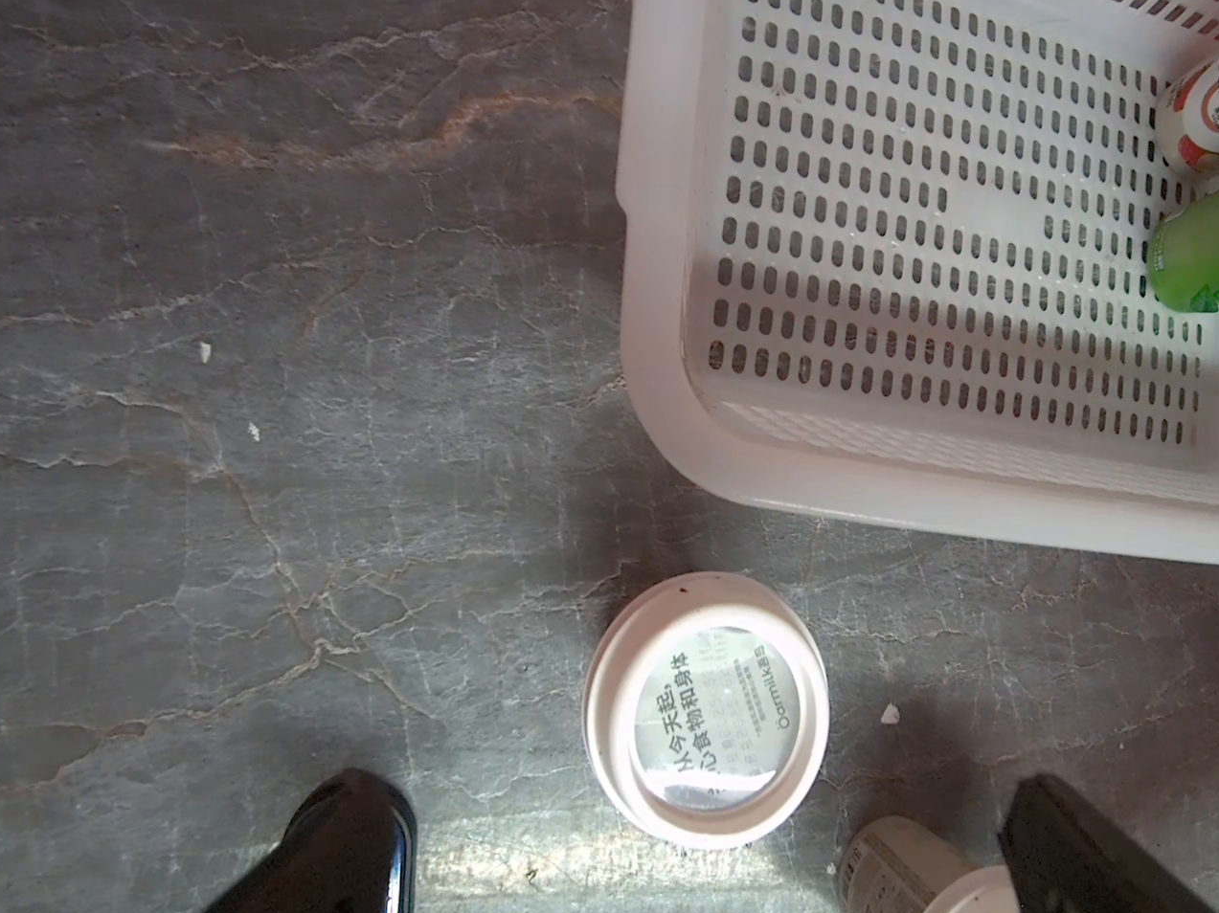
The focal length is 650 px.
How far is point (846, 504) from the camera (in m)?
0.16
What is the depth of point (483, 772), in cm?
23.4
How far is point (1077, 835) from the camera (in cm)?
8.0
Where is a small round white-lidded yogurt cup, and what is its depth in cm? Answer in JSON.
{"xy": [704, 702], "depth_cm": 18.9}
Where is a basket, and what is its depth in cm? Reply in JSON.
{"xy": [909, 351], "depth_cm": 28.4}
